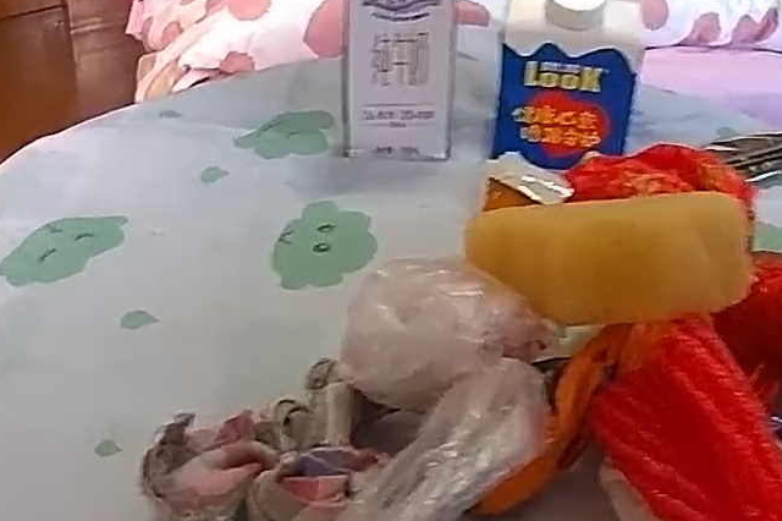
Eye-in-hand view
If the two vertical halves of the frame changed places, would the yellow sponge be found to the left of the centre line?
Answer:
yes
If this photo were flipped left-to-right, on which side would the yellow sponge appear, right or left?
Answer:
left
